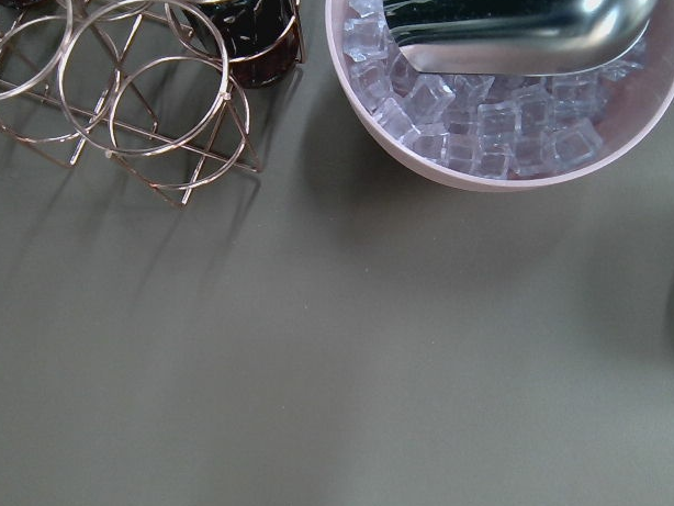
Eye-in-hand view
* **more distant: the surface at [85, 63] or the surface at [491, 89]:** the surface at [85, 63]
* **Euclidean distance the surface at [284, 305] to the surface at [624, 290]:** 9 inches
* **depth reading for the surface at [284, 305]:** 14 inches
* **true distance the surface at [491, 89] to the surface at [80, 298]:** 12 inches
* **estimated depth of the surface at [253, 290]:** 14 inches
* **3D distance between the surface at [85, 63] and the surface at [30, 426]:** 11 inches
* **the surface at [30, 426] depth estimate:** 14 inches
